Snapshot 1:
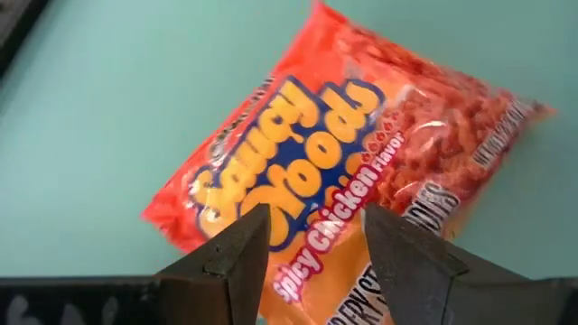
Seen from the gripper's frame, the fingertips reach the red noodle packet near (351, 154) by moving 0.015 m to the right, 0.018 m up and 0.019 m forward.
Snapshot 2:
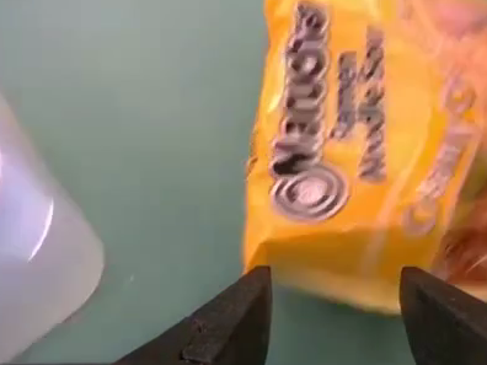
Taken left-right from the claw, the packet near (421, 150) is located 0.022 m to the right.
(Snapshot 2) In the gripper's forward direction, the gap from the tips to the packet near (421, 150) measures 0.011 m.
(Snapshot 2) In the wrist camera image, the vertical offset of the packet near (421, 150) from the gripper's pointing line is 0.035 m up.
